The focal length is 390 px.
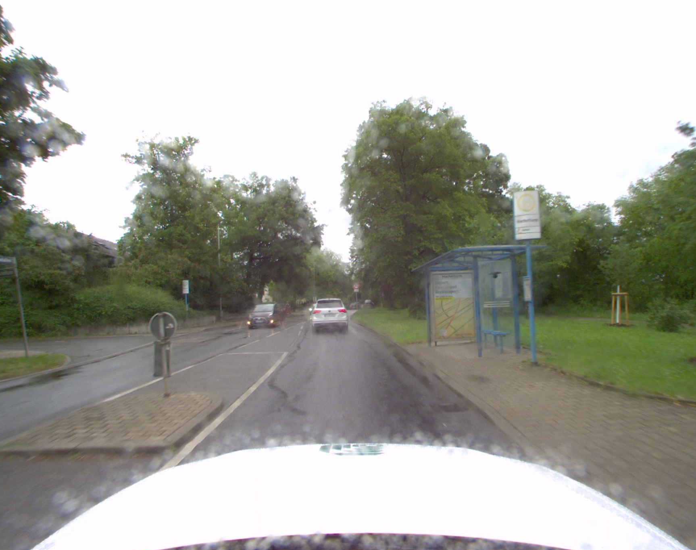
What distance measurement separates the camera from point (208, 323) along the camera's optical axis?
31.0 m

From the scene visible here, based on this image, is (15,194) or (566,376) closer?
(566,376)

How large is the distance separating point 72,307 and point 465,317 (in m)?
20.0

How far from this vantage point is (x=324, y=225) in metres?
46.8

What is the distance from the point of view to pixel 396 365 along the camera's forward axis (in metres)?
8.60

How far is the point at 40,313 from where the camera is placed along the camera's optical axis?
19.2 m

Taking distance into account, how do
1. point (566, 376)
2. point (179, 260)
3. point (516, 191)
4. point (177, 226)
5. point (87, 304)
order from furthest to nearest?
point (177, 226)
point (179, 260)
point (87, 304)
point (516, 191)
point (566, 376)

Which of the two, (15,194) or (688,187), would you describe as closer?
(688,187)

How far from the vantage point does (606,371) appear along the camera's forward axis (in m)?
5.82

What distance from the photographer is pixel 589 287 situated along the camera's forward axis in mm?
44199

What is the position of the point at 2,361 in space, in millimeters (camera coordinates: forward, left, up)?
(10614, 9516, -2353)

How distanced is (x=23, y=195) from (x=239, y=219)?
34.5 metres

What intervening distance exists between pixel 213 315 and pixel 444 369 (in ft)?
92.6

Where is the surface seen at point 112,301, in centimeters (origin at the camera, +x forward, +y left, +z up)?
(2154, 1306, -147)

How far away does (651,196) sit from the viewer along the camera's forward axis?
695 cm

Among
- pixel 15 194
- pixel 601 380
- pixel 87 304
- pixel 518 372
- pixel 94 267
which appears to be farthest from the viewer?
pixel 94 267

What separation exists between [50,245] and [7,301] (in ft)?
11.9

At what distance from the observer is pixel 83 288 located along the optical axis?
23.6 m

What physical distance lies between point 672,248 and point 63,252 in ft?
119

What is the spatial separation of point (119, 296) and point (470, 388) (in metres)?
22.0

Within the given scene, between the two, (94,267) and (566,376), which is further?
(94,267)

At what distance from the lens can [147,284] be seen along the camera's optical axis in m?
25.5

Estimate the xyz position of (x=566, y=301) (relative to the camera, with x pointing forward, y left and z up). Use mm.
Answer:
(46786, -26064, -3157)
